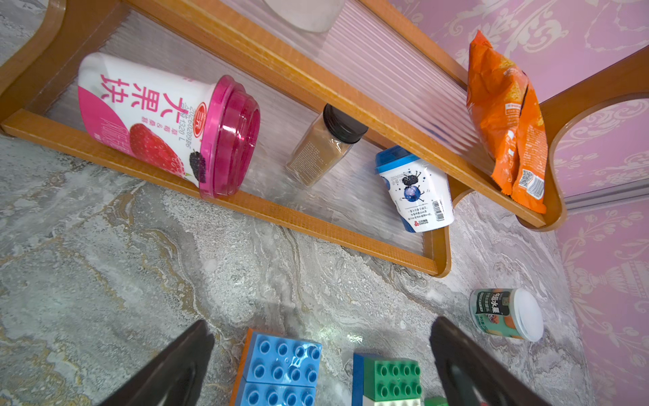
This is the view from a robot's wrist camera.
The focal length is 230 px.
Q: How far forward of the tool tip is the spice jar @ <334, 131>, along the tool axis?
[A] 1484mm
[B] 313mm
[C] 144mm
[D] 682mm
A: C
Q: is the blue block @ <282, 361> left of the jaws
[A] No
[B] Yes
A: B
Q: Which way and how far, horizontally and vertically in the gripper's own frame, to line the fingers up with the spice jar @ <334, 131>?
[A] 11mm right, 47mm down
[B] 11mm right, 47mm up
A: B
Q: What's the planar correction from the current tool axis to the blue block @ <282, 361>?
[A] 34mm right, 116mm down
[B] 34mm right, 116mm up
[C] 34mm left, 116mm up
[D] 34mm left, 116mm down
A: D
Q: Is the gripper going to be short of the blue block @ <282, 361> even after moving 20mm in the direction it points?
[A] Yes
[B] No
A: A
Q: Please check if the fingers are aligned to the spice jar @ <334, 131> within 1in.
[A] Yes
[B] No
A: B
